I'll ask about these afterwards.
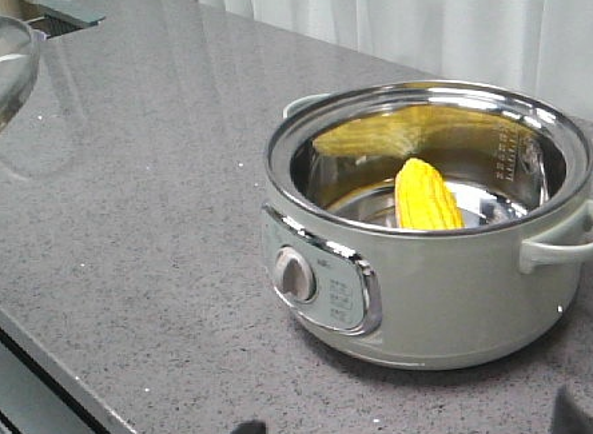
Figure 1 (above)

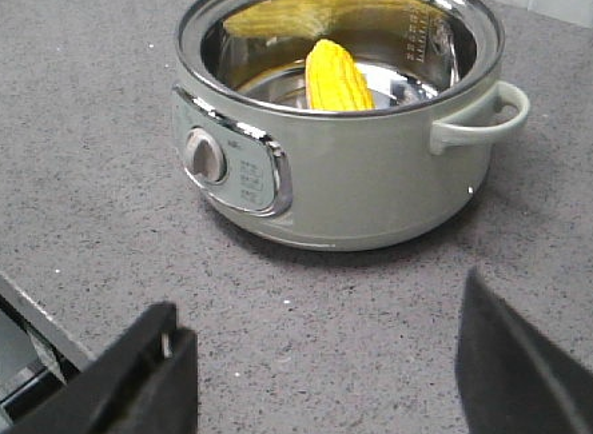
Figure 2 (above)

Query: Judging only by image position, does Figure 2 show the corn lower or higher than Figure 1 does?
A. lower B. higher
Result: B
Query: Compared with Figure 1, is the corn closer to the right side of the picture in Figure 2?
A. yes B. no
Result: B
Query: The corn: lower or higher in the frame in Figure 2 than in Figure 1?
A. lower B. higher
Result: B
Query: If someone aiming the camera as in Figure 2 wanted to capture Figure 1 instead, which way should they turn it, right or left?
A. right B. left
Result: B
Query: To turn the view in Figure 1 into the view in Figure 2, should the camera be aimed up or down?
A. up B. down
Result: B
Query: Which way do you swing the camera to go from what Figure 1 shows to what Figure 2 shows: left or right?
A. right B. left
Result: A
